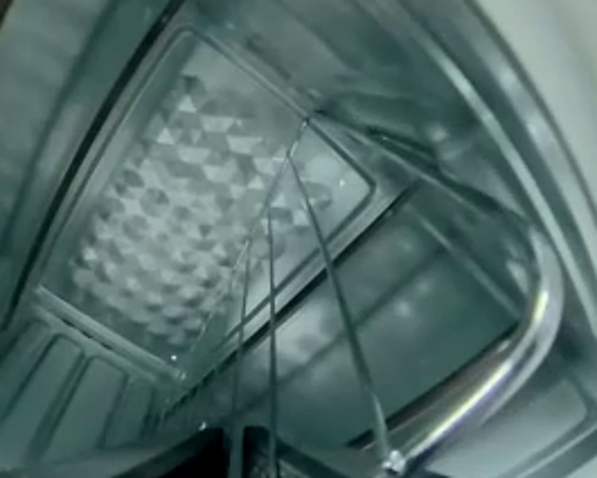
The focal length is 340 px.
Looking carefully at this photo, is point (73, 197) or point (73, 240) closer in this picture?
point (73, 197)

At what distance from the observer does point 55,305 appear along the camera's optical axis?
28.1 cm

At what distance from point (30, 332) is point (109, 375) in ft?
0.291

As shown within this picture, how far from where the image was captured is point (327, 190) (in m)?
0.265

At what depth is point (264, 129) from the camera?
25.0cm

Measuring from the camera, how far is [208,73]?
0.739ft

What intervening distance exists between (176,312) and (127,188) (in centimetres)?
13.0

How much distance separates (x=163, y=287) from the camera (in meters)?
0.297

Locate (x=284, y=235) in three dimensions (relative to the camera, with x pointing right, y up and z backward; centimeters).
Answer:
(-1.1, 0.3, -27.9)

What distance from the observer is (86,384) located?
26.0 centimetres

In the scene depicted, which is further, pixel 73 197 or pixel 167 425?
pixel 167 425

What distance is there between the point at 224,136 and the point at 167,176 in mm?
55

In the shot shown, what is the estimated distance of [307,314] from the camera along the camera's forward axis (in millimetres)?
263

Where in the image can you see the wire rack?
(501, 357)

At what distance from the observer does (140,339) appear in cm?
31.8

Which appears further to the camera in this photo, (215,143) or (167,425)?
(167,425)

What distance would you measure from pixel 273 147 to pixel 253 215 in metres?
0.057

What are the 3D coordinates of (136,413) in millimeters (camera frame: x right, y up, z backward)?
(-152, -169, -278)
